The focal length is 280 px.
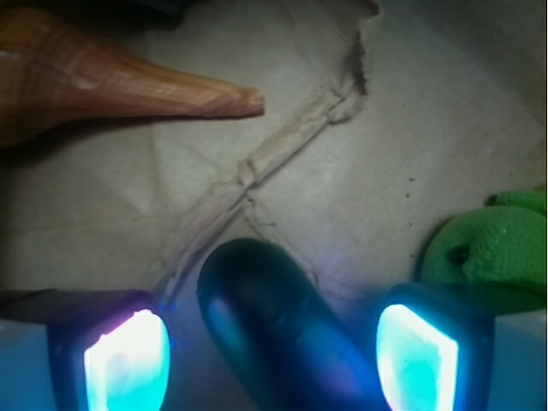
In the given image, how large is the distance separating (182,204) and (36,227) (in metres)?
0.04

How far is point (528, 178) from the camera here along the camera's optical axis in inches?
2.87

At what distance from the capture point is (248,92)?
0.07 metres

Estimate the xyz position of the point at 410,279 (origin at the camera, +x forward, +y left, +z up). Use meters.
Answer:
(0.073, -0.040, -0.018)

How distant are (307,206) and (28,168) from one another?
74 millimetres

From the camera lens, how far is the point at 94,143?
7.0 cm

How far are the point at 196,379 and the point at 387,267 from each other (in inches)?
2.27

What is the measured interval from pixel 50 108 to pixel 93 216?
0.089 ft

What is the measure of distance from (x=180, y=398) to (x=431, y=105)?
102 mm

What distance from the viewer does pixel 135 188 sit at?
7.1 centimetres

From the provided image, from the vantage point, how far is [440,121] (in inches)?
2.87

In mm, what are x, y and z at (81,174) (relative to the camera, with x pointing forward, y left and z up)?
(70, 46, 9)

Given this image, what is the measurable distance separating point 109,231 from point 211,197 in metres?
0.03

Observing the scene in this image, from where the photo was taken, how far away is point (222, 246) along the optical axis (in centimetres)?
7.0

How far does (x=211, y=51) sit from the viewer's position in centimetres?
7.2

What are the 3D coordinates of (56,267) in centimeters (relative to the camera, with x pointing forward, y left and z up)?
(7.0, 5.2, -1.5)

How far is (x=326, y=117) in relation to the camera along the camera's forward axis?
0.07m

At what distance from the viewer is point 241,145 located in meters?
0.07
